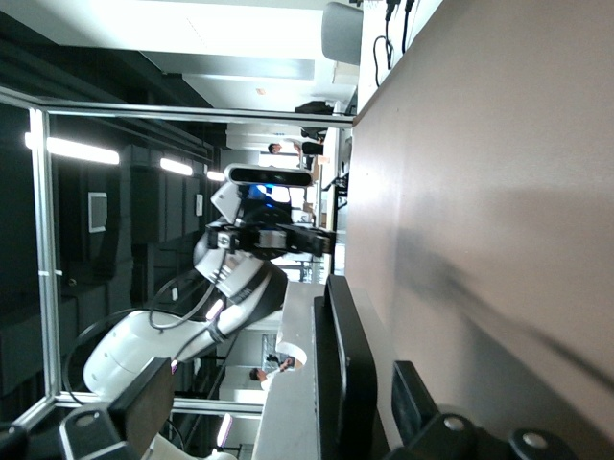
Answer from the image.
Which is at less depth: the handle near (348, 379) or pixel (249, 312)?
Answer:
The handle near (348, 379) is nearer the lens.
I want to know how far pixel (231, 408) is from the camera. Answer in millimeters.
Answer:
The camera is 1474 mm from pixel (231, 408).
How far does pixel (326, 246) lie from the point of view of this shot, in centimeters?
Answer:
Depth: 51.8 cm.
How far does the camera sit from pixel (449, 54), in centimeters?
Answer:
44.7 cm, roughly.
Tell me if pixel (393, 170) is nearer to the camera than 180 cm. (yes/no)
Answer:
yes
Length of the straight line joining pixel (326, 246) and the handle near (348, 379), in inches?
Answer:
roughly 14.8 in
